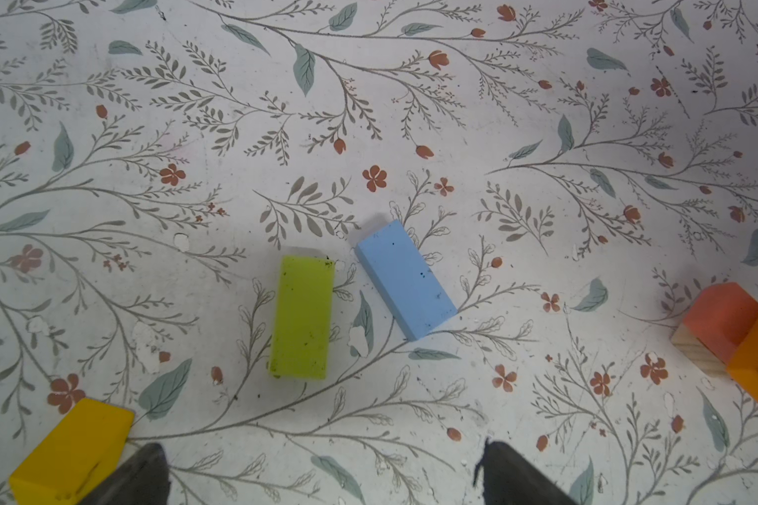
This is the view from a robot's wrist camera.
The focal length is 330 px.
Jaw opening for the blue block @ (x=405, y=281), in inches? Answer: It's about 1.2 inches across.
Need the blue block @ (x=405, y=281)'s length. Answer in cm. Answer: 6.0 centimeters.
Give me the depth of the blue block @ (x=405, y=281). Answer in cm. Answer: 18.7 centimeters.
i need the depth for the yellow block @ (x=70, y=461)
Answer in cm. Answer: It's 14.9 centimeters away.
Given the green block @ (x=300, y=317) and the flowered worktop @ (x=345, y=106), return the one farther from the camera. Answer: The flowered worktop lies farther out.
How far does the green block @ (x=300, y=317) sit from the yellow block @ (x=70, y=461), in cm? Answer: ~11.8 centimeters
